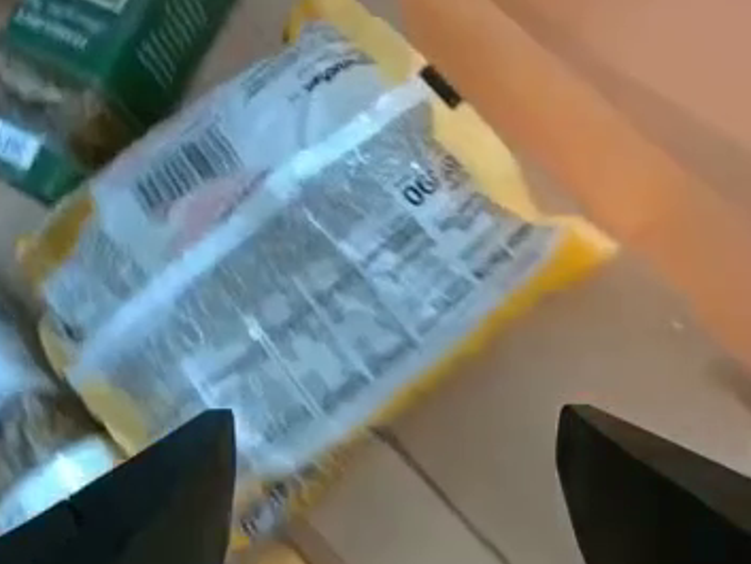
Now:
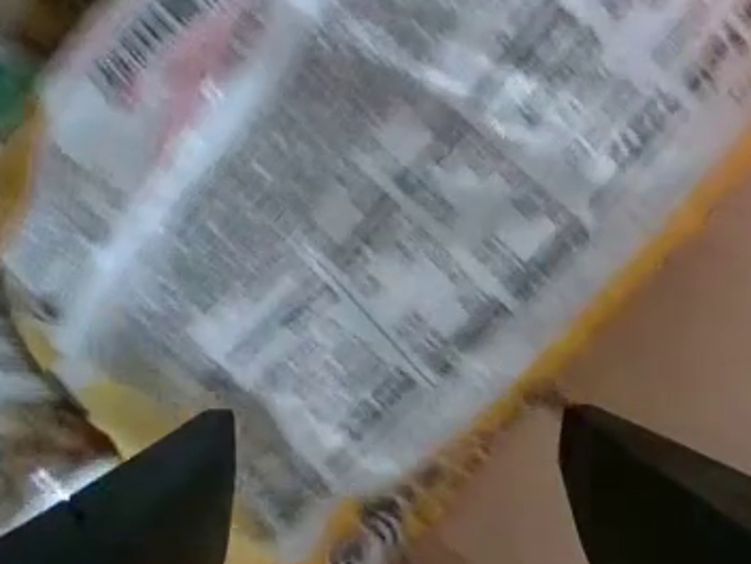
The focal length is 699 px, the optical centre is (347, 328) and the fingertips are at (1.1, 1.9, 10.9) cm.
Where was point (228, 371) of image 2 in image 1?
[199, 392]
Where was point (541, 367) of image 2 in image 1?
[384, 416]
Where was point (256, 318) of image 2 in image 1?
[220, 362]
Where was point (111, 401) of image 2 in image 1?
[109, 401]
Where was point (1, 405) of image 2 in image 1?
[29, 393]
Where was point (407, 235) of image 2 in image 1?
[316, 327]
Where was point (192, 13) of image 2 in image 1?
[209, 173]
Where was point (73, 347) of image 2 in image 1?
[87, 362]
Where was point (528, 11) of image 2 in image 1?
[400, 223]
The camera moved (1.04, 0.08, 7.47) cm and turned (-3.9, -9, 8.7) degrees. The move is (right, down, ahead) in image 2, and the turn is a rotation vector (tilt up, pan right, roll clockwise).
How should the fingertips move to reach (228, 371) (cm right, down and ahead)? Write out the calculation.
In image 1: (199, 392)
Lens distortion: small
Without the rotation = (199, 392) rotated by (3.9, 9, -8.7) degrees = (318, 356)
Shift in x = 318 − 228 = 90 px
Pixels from centre = 318 − 347 = -29 px
Depth = (focal length × move right − pixels from centre × move ahead) / shift = (699 × 1.04 − (-29) × 7.47) / 90 = (726.96 − (-216.63)) / 90 = 943.59 / 90 = 10.5 cm
Right of the camera = (x − centre x) × depth / focal length = (228 − 347) × 10.5 / 699 = -1.8 cm
Down from the camera = (y − centre y) × depth / focal length = (371 − 328) × 10.5 / 699 = 0.6 cm
Offset = (right, down, depth) − fingertips = (-1.8, 0.6, 10.5) − (1.1, 1.9, 10.9) = (-2.9, -1.3, -0.4) cm
Between the fingers? maybe
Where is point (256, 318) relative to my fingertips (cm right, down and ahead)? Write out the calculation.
In image 1: (220, 362)
Lens distortion: small
Without the rotation = (220, 362) rotated by (3.9, 9, -8.7) degrees = (334, 325)
Shift in x = 334 − 256 = 78 px
Pixels from centre = 334 − 347 = -13 px
Depth = (focal length × move right − pixels from centre × move ahead) / shift = (699 × 1.04 − (-13) × 7.47) / 78 = (726.96 − (-97.11)) / 78 = 824.07 / 78 = 10.6 cm
Right of the camera = (x − centre x) × depth / focal length = (256 − 347) × 10.6 / 699 = -1.4 cm
Down from the camera = (y − centre y) × depth / focal length = (318 − 328) × 10.6 / 699 = -0.2 cm
Offset = (right, down, depth) − fingertips = (-1.4, -0.2, 10.6) − (1.1, 1.9, 10.9) = (-2.5, -2.1, -0.3) cm
Between the fingers? no
